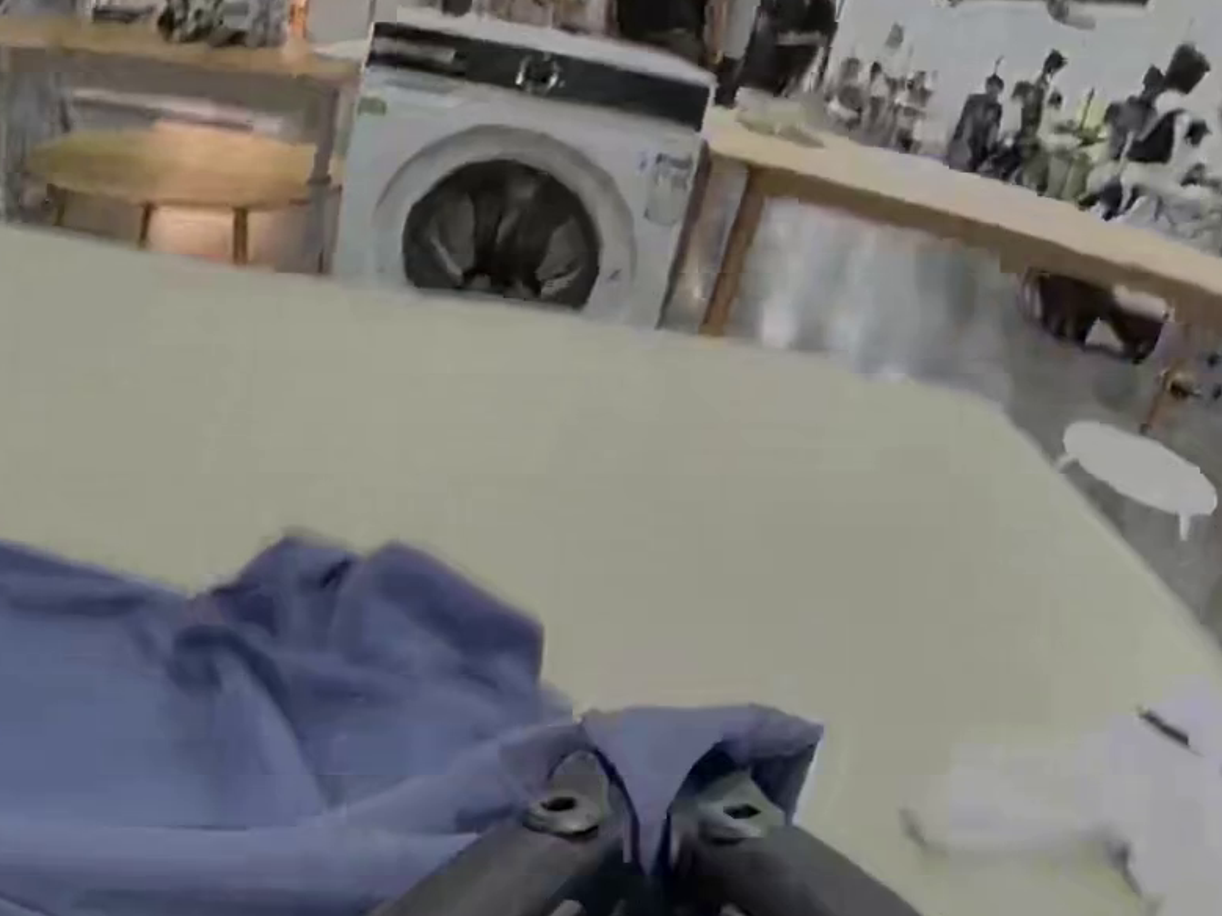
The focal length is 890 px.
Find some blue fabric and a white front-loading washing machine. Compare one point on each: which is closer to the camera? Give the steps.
Blue fabric: pixel (57, 803), depth: about 31.7 cm
White front-loading washing machine: pixel (516, 160), depth: about 146.2 cm
Compare the depths: 31.7 < 146.2
Closer to the camera: blue fabric
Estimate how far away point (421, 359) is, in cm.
83.5
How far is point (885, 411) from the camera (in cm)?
98.3
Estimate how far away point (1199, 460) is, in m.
2.947
